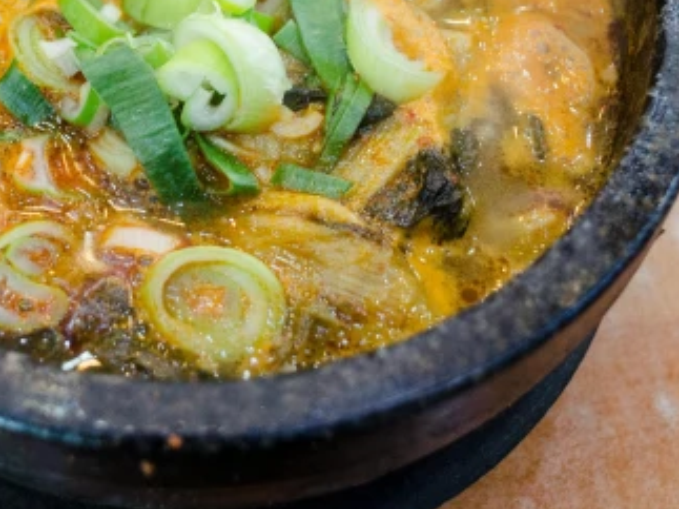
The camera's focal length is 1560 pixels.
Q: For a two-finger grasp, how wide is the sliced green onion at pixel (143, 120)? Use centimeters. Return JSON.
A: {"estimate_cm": 0.9}
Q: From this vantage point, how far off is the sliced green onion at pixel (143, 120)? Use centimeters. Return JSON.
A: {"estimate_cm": 27.9}
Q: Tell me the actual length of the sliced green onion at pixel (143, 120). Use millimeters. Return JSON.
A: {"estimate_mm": 31}
